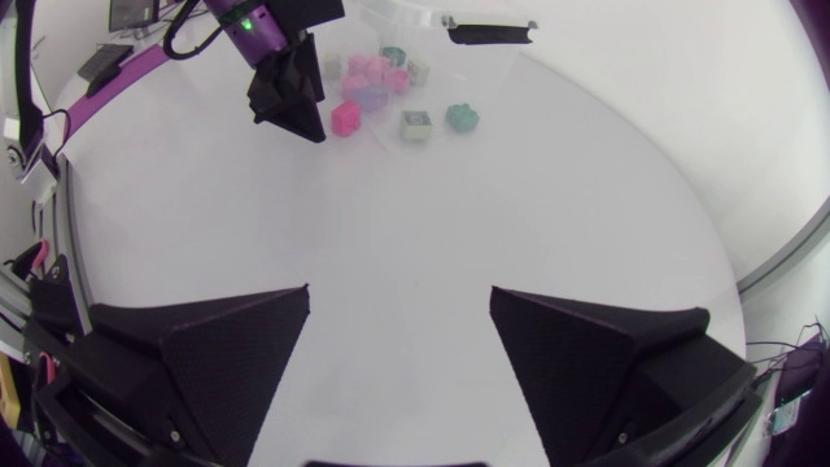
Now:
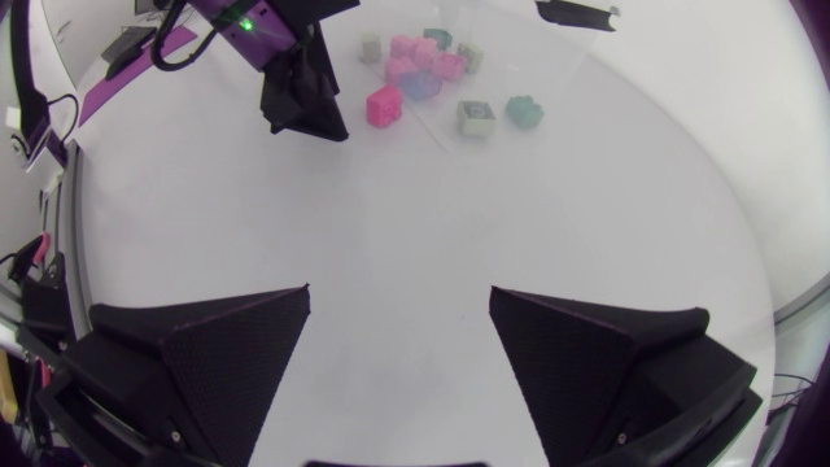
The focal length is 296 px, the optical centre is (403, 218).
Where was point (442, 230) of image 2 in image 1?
[391, 218]
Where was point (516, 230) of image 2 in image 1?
[455, 216]
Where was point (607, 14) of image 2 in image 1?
[525, 29]
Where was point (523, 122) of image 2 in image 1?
[460, 127]
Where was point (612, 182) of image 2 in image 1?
[546, 173]
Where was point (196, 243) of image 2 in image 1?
[185, 239]
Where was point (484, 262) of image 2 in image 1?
[427, 242]
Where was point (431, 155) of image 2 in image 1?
[381, 158]
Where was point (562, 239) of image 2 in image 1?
[496, 222]
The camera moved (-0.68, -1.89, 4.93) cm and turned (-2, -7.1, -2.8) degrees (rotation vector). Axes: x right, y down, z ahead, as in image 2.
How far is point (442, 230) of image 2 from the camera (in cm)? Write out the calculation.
In image 1: (391, 218)
Lens distortion: small
Corrected for the turn = (391, 218) rotated by (2, 7.1, 2.8) degrees = (428, 208)
Shift in y = 208 - 230 = -22 px
Pixels from centre = 208 - 218 = -10 px
Depth = (focal length * move down - pixels from centre * move ahead) / shift = (296 * (-1.89) - (-10) * 4.93) / (-22) = (-559.44 - (-49.3)) / (-22) = -510.14 / (-22) = 23.2 cm
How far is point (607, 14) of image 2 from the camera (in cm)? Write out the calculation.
In image 1: (525, 29)
Lens distortion: too large to triangulate
Depth ≈ 13.8 cm
